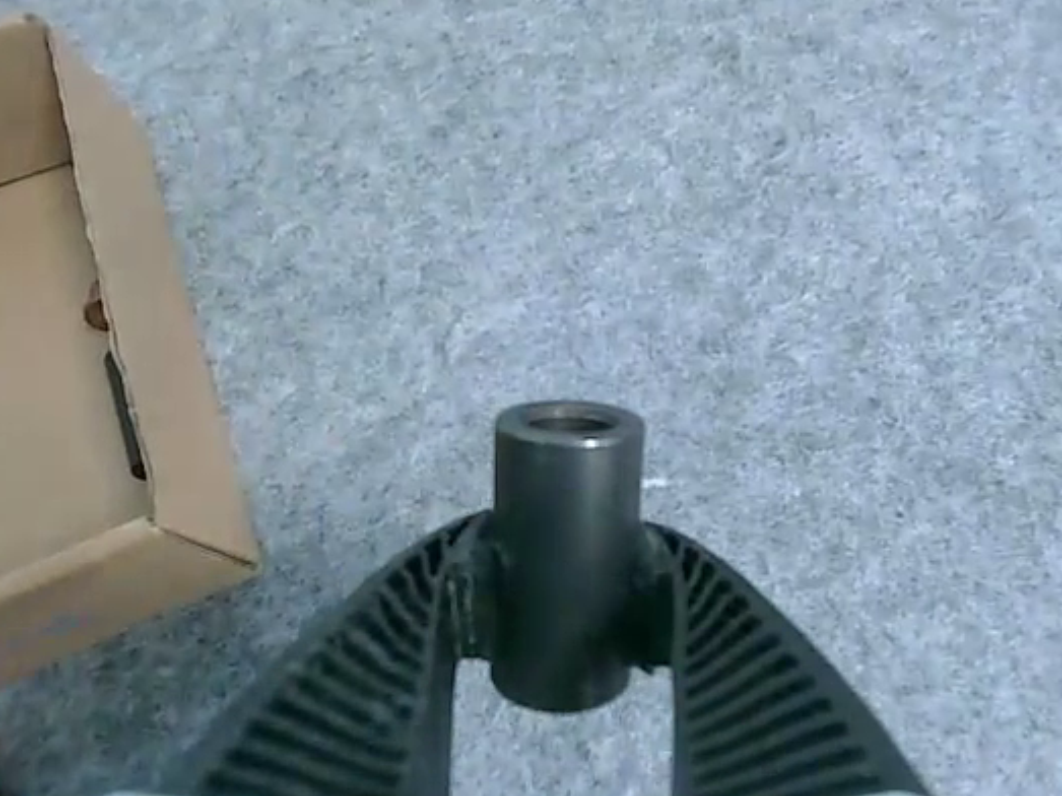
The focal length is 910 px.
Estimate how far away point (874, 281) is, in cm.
24.6
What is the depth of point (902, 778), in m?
0.081
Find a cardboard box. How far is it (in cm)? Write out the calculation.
Pixel: (19, 518)
Edge pixels: (99, 78), (99, 640)
Size in pixels = 640 - 78 = 562 px
True size ~ 15.2 cm
Depth = focal length * true size / size in pixels = 910 * 15.2 / 562 = 24.6 cm
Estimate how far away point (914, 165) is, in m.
0.257
